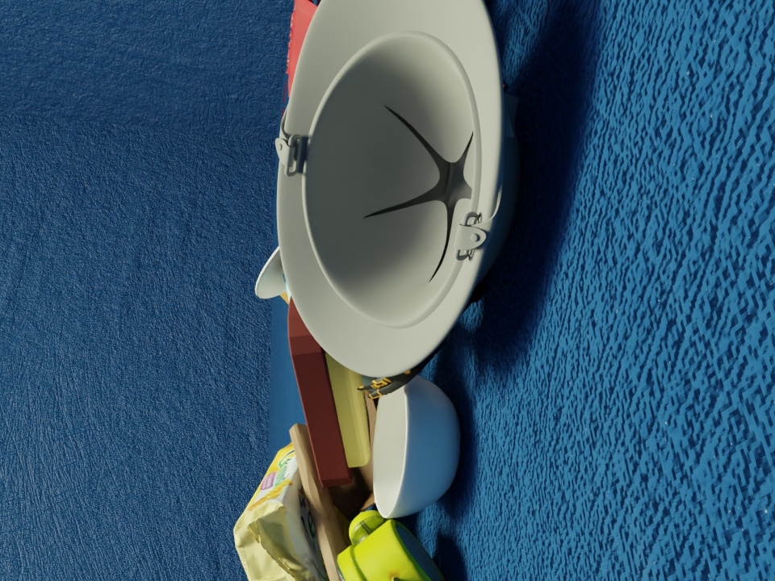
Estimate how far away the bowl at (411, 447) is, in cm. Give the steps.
Endpoints: (416, 376), (415, 513)
Actual span ≈ 10.8 cm
Apparent span = √((416 − 415)² + (513 − 376)²) = 137 px
Focal length ≈ 740 px
Depth = focal length × actual span / apparent span = 740 × 10.8 / 137 = 58.3 cm
